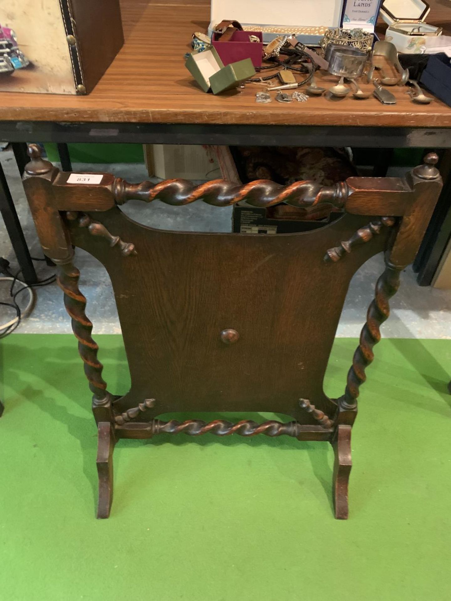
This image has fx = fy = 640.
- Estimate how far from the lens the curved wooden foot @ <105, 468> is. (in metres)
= 1.11
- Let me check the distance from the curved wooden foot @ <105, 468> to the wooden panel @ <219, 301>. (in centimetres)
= 39
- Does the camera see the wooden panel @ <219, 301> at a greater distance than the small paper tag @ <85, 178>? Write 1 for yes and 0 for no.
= 1
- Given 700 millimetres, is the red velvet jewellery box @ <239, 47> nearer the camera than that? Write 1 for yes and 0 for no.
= 0
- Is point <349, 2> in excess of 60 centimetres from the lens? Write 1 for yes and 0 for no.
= 1
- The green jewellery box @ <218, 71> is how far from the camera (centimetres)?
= 101
